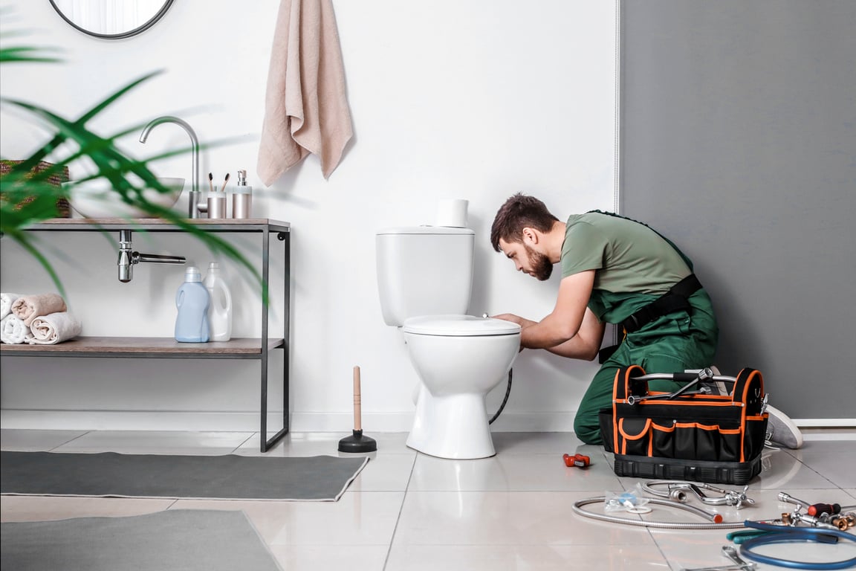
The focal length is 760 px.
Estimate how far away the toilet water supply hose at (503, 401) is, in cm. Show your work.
Edges: (513, 368), (489, 425)
Real span ~ 22.4 cm
Span in pixels = sqrt((513 - 489)**2 + (425 - 368)**2) = 62 px
Depth = focal length * real span / span in pixels = 760 * 22.4 / 62 = 274.6 cm
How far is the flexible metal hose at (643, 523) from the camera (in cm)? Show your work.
Edges: (574, 512), (742, 522)
Real span ~ 38.2 cm
Span in pixels = sqrt((742 - 574)**2 + (522 - 512)**2) = 168 px
Depth = focal length * real span / span in pixels = 760 * 38.2 / 168 = 172.8 cm
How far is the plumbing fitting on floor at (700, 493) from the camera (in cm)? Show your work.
Edges: (641, 489), (749, 498)
Real span ~ 26.8 cm
Span in pixels = sqrt((749 - 641)**2 + (498 - 489)**2) = 108 px
Depth = focal length * real span / span in pixels = 760 * 26.8 / 108 = 188.6 cm
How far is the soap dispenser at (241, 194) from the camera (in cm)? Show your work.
Edges: (242, 169), (241, 219)
Real span ~ 17.3 cm
Span in pixels = sqrt((242 - 241)**2 + (219 - 169)**2) = 50 px
Depth = focal length * real span / span in pixels = 760 * 17.3 / 50 = 263.0 cm
